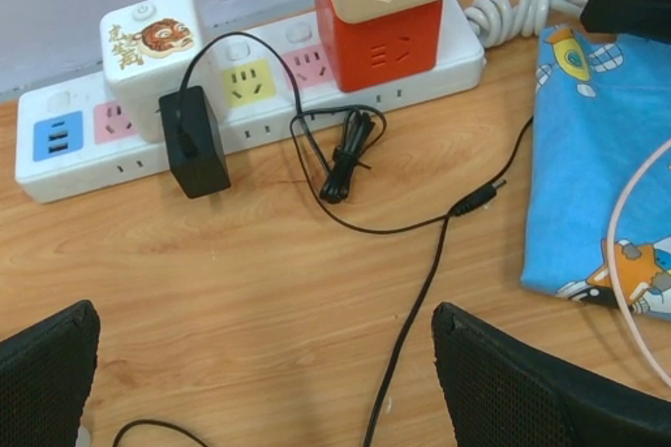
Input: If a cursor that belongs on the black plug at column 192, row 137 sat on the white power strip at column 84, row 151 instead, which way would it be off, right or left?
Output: Left
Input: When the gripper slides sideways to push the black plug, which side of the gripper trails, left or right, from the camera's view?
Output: Right
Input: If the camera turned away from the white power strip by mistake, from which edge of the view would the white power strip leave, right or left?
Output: Left
